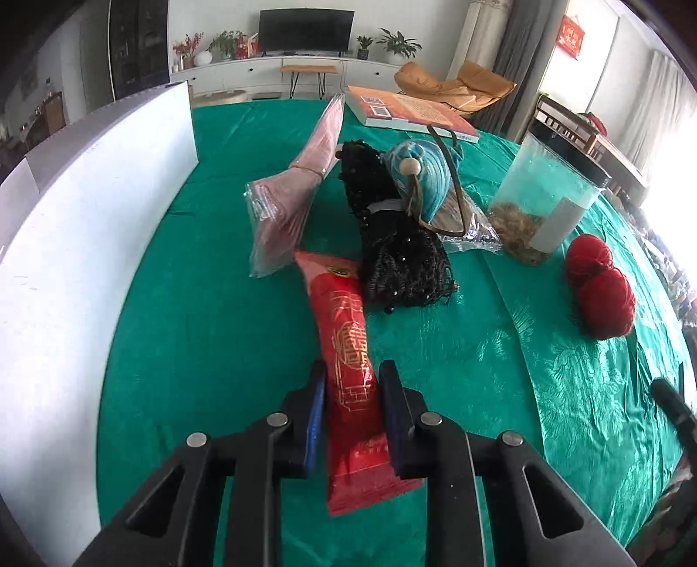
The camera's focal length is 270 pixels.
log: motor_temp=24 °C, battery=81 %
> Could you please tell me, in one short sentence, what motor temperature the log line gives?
The log line gives a motor temperature of 24 °C.
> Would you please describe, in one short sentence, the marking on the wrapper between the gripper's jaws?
It has gold-coloured printed markings on it.
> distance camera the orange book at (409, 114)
about 32.8 centimetres
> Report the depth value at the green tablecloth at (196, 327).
about 13.4 centimetres
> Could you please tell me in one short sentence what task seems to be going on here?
The gripper seems to be picking up or placing a packet on a table.
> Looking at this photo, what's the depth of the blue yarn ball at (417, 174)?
about 11.4 centimetres
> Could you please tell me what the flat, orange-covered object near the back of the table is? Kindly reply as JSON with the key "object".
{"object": "book"}
